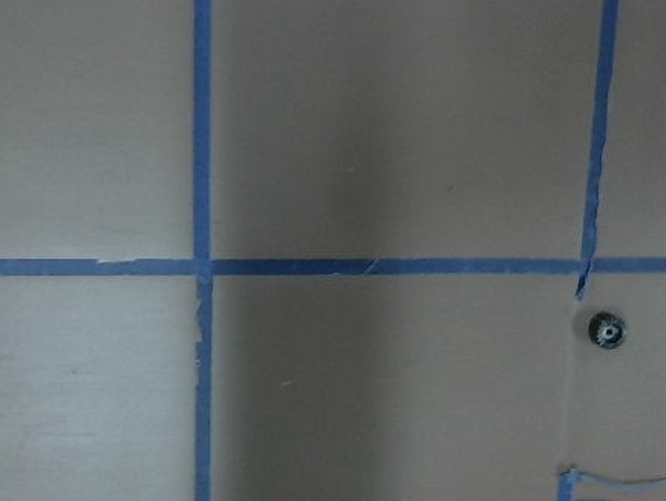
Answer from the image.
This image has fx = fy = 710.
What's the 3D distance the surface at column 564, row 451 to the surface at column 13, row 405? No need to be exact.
357 mm
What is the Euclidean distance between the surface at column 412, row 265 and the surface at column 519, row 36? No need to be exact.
153 mm
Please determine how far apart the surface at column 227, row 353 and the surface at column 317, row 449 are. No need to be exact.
87 mm
